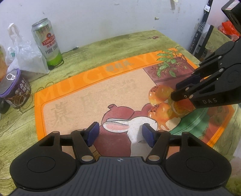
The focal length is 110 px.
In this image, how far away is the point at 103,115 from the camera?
172 millimetres

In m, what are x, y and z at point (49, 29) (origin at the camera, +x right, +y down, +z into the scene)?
(-0.203, -0.197, 0.229)

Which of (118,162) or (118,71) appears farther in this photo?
(118,71)

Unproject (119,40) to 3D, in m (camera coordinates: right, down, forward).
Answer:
(-0.005, -0.233, 0.407)

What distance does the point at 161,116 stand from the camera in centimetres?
17.4

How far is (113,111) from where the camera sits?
17.6cm

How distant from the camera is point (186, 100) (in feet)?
0.62

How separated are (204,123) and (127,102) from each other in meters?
0.15

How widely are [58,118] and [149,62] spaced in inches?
8.66

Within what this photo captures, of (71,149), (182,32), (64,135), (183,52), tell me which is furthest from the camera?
(182,32)

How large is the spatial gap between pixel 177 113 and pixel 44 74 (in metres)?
0.38

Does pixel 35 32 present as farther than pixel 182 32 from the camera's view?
No

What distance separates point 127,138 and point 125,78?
114 millimetres

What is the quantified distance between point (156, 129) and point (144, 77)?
10.7 centimetres

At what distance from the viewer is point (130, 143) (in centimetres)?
14.9

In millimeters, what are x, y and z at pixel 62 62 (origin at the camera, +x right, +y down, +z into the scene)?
(-202, -127, 337)

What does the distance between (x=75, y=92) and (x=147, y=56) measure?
18.3 cm

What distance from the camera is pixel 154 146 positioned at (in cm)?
7.5

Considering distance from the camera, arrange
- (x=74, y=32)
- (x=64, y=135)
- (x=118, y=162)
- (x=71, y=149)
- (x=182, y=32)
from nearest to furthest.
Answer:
(x=118, y=162) < (x=64, y=135) < (x=71, y=149) < (x=74, y=32) < (x=182, y=32)

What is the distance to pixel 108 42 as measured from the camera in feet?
1.31

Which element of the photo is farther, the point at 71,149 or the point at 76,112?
the point at 76,112

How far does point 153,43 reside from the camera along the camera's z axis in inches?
15.79

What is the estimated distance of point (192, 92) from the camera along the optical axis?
0.13m
